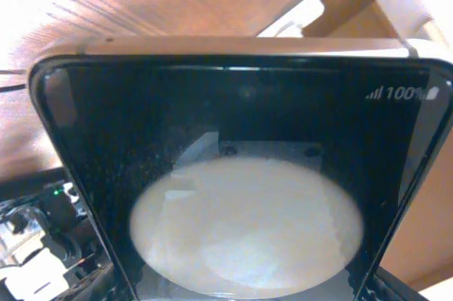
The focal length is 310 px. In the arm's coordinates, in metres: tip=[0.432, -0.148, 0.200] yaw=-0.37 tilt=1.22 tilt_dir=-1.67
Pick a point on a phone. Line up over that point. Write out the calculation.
Phone: pixel (246, 146)
Spot straight below the gripper: (247, 279)
Error right in the image ≈ 0.023 m
Error up in the image ≈ 0.032 m
Image right, in the arm's axes = (cos(yaw), sin(yaw)) = (cos(-0.37), sin(-0.37)) = (0.932, -0.362)
Image up, in the arm's axes = (-sin(yaw), cos(yaw)) = (0.362, 0.932)
Move = error right × image right + error up × image up = 0.023 × (0.932, -0.362) + 0.032 × (0.362, 0.932) = (0.033, 0.021) m
New position = tip + move = (0.432, -0.148) + (0.033, 0.021) = (0.465, -0.127) m
Distance to move = √(0.033² + 0.021²) = 0.039 m
Lined up before the move (within 0.02 m)? 0.039 ≥ 0.02, so no
